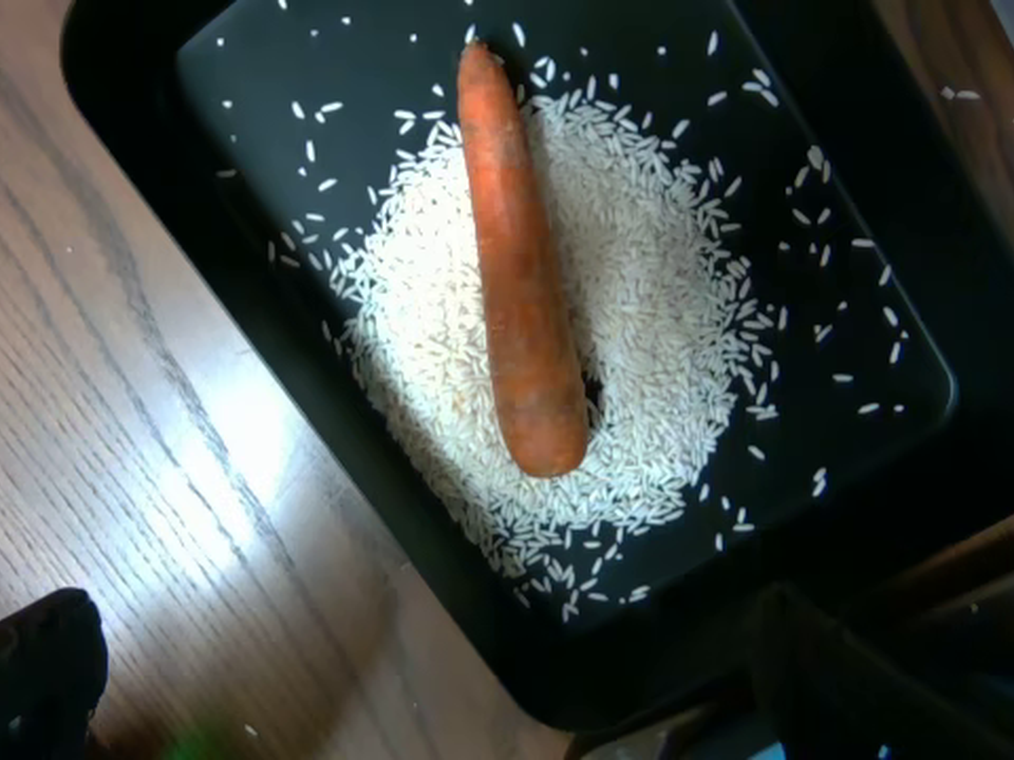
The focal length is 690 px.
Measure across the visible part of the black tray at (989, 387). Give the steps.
Physical size ≈ 18.8 cm
Edge pixels: (293, 399), (897, 55)
Size in the image = √((897 − 293)² + (399 − 55)²) = 695 px
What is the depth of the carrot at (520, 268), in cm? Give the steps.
Physical size ≈ 12.7 cm
Edge pixels: (490, 55), (550, 475)
Size in the image = √((550 − 490)² + (475 − 55)²) = 424 px
Distance = focal length × physical size ÷ size in the image = 690 × 12.7 ÷ 424 = 20.7 cm
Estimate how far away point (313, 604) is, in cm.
26.4
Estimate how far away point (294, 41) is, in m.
0.219
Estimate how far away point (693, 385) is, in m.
0.230
